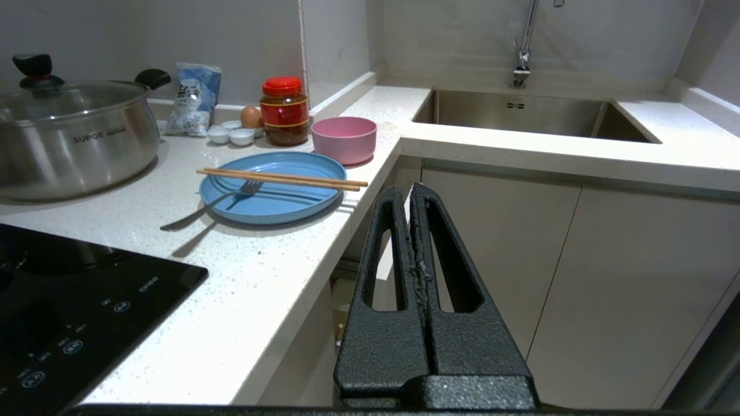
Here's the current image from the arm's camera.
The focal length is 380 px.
The depth of the spot at (493, 81) exceeds that of the silver fork at (211, 205) by 0.740 m.
Looking at the wooden chopsticks at (283, 178) and the spot at (624, 212), the camera sits closer to the wooden chopsticks at (283, 178).
The distance from the camera to the pink bowl at (344, 139) is 0.603 m.
The z-distance from the camera to the spot at (570, 288) is 0.850 m.
